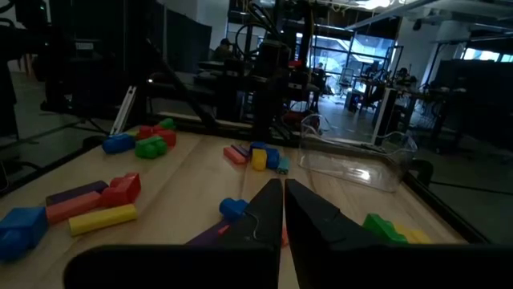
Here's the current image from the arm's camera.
### Annotating this image, I draw a line starting at the yellow block near 93,221 and ending at the gripper. Does it head left or right?
Right

### After turning the image 90 degrees counterclockwise, is the green block near 378,225 below or above the yellow block near 93,221?
Above

